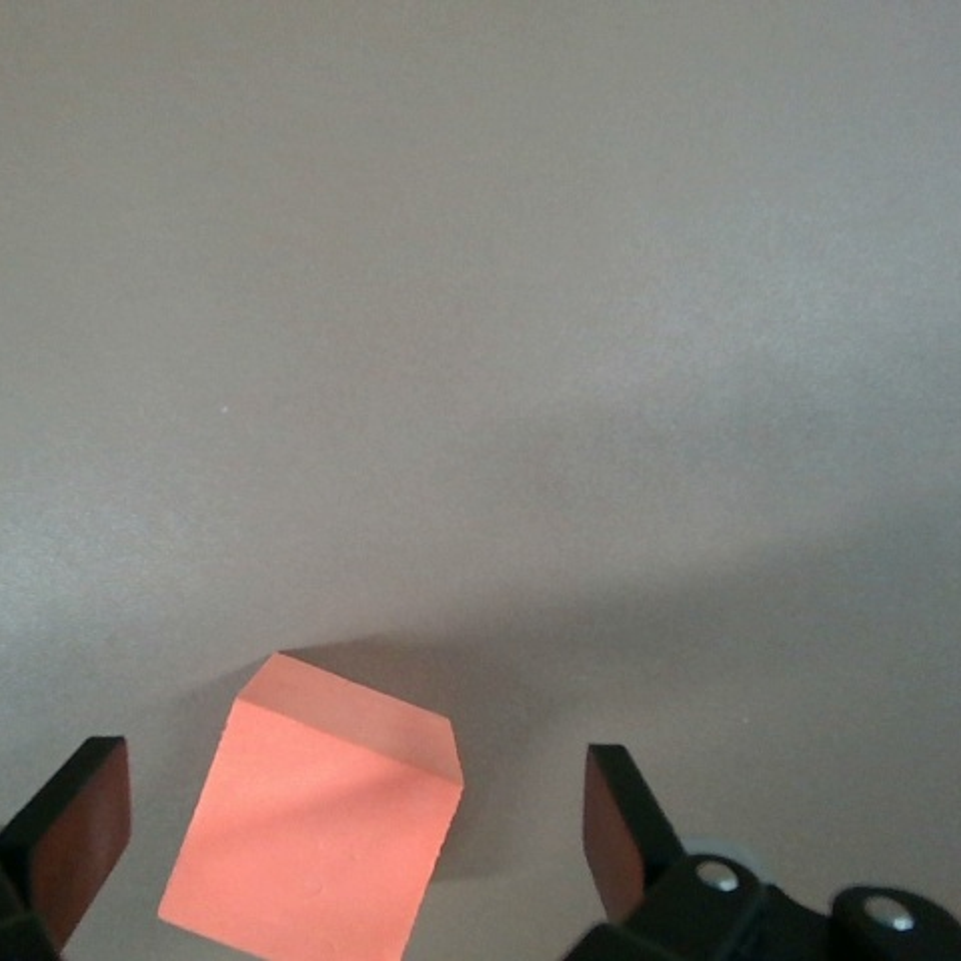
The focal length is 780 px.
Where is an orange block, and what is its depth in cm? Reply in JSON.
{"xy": [317, 831], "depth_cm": 19.5}
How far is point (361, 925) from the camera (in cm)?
19.5
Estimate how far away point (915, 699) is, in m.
0.253
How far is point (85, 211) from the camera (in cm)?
25.8
